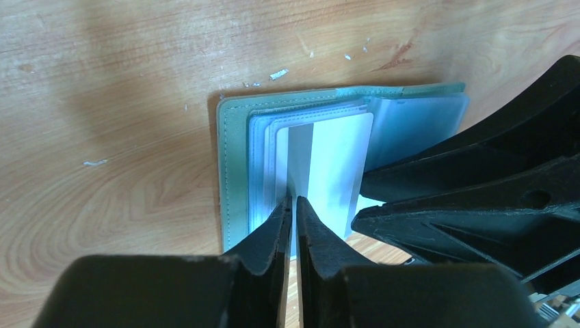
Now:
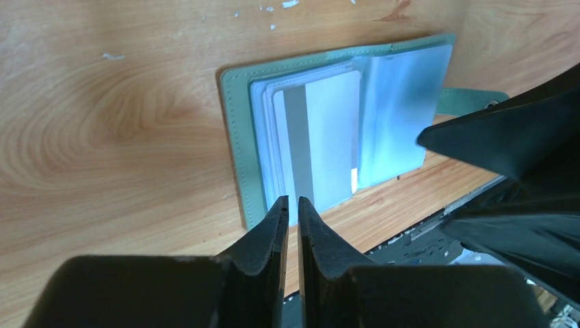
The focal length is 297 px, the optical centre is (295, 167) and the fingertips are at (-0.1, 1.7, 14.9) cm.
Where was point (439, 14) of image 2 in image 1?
[443, 50]
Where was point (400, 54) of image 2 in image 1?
[412, 99]
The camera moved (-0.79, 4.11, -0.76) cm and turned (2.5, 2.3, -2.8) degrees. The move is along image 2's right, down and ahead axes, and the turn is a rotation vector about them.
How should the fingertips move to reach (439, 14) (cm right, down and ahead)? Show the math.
In image 1: (443, 50)
Lens distortion: small
Without the rotation = (443, 50) rotated by (-2.5, -2.3, 2.8) degrees = (431, 74)
Shift in y = 74 − 14 = 60 px
Pixels from centre = 74 − 167 = -93 px
Depth = (focal length × move down − pixels from centre × move ahead) ÷ shift = (297 × 4.11 − (-93) × (-0.76)) ÷ 60 = (1220.67 − 70.68) ÷ 60 = 1149.99 ÷ 60 = 19.2 cm
Right of the camera ≈ 9.5 cm
Down from the camera ≈ -10.0 cm
Offset = (right, down, depth) − fingertips = (9.5, -10.0, 19.2) − (-0.1, 1.7, 14.9) = (9.6, -11.7, 4.3) cm
Between the fingers? no
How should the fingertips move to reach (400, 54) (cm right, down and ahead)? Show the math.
In image 1: (412, 99)
Lens distortion: small
Without the rotation = (412, 99) rotated by (-2.5, -2.3, 2.8) degrees = (400, 119)
Shift in y = 119 − 54 = 65 px
Pixels from centre = 119 − 167 = -48 px
Depth = (focal length × move down − pixels from centre × move ahead) ÷ shift = (297 × 4.11 − (-48) × (-0.76)) ÷ 65 = (1220.67 − 36.48) ÷ 65 = 1184.19 ÷ 65 = 18.2 cm
Right of the camera = (x − centre x) × depth ÷ focal length = (400 − 295) × 18.2 ÷ 297 = 6.4 cm
Down from the camera = (y − centre y) × depth ÷ focal length = (54 − 167) × 18.2 ÷ 297 = -6.9 cm
Offset = (right, down, depth) − fingertips = (6.4, -6.9, 18.2) − (-0.1, 1.7, 14.9) = (6.5, -8.6, 3.3) cm
Between the fingers? no
